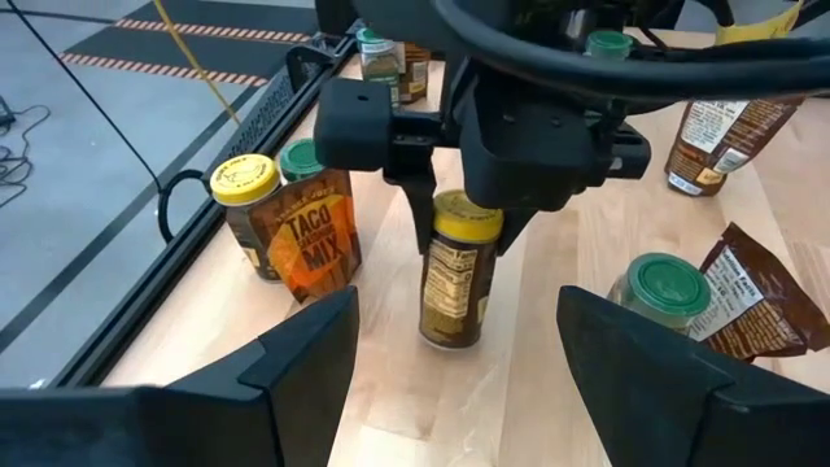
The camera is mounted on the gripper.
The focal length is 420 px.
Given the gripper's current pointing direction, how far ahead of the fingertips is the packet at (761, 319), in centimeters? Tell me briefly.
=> Around 10.6 centimetres to go.
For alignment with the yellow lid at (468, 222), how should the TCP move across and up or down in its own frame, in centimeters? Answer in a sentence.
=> Aligning the claw with the yellow lid at (468, 222) in the gripper's own frame takes 1.9 centimetres right and 2.0 centimetres down.
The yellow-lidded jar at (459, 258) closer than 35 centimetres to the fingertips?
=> Yes
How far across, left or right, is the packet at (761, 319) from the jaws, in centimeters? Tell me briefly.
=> From here, 18.0 centimetres right.
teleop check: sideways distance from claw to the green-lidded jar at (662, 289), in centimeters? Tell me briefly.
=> From here, 12.6 centimetres right.
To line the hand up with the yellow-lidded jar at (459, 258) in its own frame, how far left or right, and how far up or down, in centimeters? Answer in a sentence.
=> It's 1.5 centimetres right and 4.7 centimetres down in the gripper's frame.
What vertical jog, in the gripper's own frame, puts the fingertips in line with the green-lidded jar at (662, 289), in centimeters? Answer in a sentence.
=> The TCP, moving up or down in gripper coordinates to center on the green-lidded jar at (662, 289), needs to go 5.2 centimetres down.
